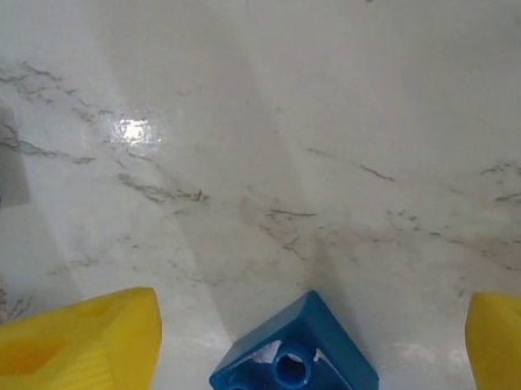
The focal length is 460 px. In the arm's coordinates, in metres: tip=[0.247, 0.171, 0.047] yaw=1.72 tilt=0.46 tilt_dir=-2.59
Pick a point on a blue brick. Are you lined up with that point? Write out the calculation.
Blue brick: pixel (296, 373)
Spot straight below the gripper: (339, 264)
Gap right in the image ≈ -0.007 m
Gap up in the image ≈ -0.021 m
Image right, in the arm's axes = (cos(yaw), sin(yaw)) = (cos(1.72), sin(1.72)) = (-0.149, 0.989)
Image up, in the arm's axes = (-sin(yaw), cos(yaw)) = (-0.989, -0.149)
Move = gap right × image right + gap up × image up = -0.007 × (-0.149, 0.989) + (-0.021) × (-0.989, -0.149) = (0.022, -0.004) m
Goal = tip + move = (0.247, 0.171) + (0.022, -0.004) = (0.269, 0.167) m
Length of the move = √(0.022² + (-0.004)²) = 0.022 m
Lined up (within 0.02 m)? 0.022 ≥ 0.02, so no
